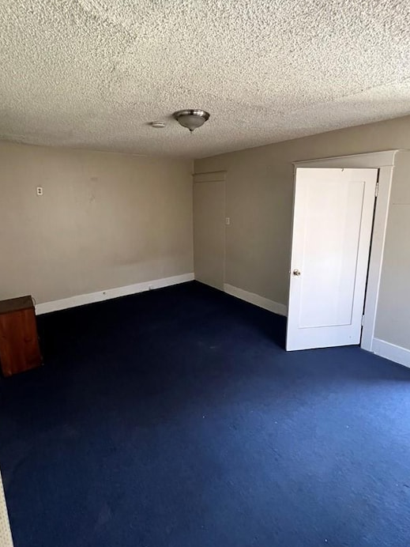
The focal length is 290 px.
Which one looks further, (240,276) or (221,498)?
(240,276)

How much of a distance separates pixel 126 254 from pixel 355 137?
3.58 metres

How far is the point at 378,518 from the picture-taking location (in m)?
1.63

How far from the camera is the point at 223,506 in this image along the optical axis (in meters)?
1.68

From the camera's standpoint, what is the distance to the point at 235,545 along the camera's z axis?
151 centimetres

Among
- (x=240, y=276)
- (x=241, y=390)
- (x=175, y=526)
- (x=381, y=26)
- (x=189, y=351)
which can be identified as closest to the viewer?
(x=381, y=26)

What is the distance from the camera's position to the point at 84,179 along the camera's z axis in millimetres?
4030

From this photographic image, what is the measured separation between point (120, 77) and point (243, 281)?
342 cm

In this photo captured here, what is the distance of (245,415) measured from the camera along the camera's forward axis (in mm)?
2315

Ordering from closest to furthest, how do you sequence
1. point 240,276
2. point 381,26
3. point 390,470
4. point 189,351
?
point 381,26 < point 390,470 < point 189,351 < point 240,276

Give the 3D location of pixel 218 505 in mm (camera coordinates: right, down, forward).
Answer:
(73, 1261, 1688)

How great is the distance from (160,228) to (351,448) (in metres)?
3.97

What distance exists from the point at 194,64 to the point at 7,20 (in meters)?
0.82

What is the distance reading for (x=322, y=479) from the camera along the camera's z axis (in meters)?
1.83

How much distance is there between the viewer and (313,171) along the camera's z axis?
2.72 m

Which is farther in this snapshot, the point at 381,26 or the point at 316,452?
the point at 316,452

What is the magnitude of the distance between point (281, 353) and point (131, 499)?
6.28 ft

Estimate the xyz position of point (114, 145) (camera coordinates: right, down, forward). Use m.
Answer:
(-1.20, -1.71, 3.64)

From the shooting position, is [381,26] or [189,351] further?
[189,351]

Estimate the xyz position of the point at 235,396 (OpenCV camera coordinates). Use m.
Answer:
(0.26, 1.02, 2.51)

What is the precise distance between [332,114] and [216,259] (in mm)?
3010

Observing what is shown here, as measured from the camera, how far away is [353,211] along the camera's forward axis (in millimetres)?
2856

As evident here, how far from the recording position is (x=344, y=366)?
291 centimetres
